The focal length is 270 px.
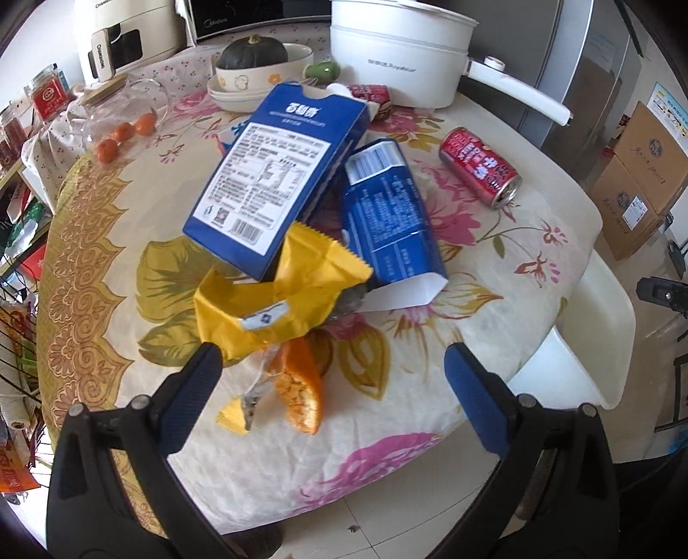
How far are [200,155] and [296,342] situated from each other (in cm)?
26.3

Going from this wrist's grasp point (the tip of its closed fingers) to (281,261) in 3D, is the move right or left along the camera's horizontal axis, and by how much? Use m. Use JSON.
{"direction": "left", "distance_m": 0.029}

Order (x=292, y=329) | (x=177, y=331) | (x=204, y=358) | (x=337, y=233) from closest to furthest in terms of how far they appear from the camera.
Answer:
(x=204, y=358)
(x=292, y=329)
(x=177, y=331)
(x=337, y=233)

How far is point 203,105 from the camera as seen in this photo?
1.159ft

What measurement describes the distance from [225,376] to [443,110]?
46.6 cm

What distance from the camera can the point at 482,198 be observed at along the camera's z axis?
0.227 metres

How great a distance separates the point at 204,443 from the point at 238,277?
4.90 inches

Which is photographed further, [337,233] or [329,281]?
[337,233]

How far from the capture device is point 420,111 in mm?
337

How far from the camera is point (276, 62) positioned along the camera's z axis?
0.905 ft

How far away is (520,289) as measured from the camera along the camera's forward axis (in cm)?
18.7

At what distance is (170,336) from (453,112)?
490 mm

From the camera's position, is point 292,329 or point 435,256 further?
point 435,256

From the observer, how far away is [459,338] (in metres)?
0.169

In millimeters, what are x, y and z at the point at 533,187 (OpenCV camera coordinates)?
(267, -111, 264)

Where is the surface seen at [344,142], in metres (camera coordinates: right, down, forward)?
(0.008, -0.093, 0.177)

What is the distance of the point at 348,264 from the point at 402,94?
12.24 inches

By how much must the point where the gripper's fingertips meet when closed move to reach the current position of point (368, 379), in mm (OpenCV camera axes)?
(23, 34, 27)

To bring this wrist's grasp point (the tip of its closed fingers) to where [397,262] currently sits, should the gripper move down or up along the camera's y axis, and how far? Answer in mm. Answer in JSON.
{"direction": "up", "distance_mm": 40}

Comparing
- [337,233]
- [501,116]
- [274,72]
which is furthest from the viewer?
[501,116]

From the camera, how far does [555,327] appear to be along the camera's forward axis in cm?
21.7

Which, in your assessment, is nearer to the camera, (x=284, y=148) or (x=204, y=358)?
(x=204, y=358)

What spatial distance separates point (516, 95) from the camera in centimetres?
27.6

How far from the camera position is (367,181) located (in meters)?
0.180

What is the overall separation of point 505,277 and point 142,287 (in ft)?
1.022

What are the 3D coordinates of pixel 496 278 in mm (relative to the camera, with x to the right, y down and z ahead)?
(138, 7, 192)

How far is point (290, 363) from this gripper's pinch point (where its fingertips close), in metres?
0.031
